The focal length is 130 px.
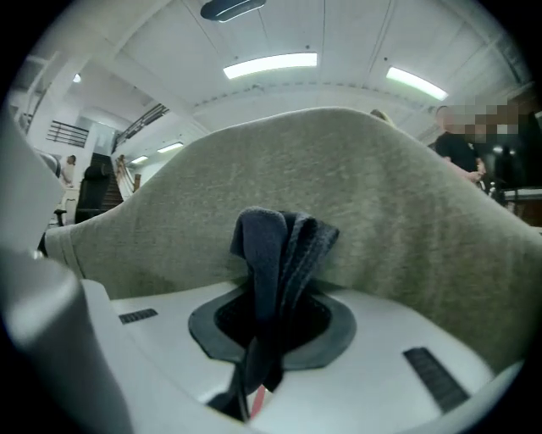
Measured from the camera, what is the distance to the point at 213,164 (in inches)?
6.29

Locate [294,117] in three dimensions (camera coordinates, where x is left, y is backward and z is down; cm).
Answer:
(-2.5, -14.2, -12.5)

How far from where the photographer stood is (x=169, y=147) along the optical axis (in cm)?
307.7

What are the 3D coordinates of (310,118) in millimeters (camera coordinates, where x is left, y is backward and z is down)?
(-44, -133, -118)

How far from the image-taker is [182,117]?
6.707 feet

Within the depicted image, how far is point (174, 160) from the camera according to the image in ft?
0.53

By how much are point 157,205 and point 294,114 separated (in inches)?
8.92

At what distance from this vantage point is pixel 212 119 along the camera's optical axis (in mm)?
2595

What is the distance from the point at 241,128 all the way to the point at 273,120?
4.8 cm

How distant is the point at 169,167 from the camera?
15.8cm

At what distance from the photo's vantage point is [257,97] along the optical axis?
1.83m

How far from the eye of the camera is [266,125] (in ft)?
0.50

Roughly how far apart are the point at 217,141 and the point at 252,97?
2.62 m

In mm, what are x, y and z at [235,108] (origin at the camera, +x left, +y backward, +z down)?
(891, -2323, -2344)

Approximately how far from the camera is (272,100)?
212.2 centimetres
